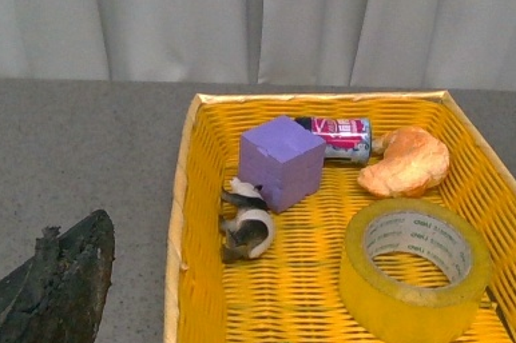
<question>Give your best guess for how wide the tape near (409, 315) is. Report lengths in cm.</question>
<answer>That'd be about 10.1 cm.</answer>
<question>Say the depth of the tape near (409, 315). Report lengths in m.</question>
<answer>Roughly 0.367 m from the viewpoint.</answer>
